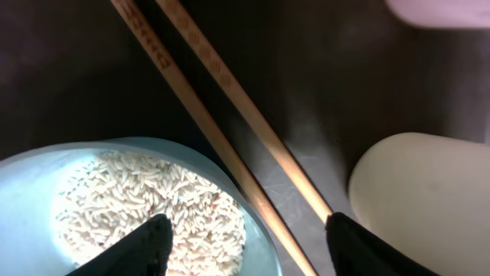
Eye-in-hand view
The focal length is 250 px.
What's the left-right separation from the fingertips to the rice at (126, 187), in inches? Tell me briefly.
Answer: I'd say 2.2 in to the left.
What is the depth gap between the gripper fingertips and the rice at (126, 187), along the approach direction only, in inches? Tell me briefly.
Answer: Close to 1.0 in.
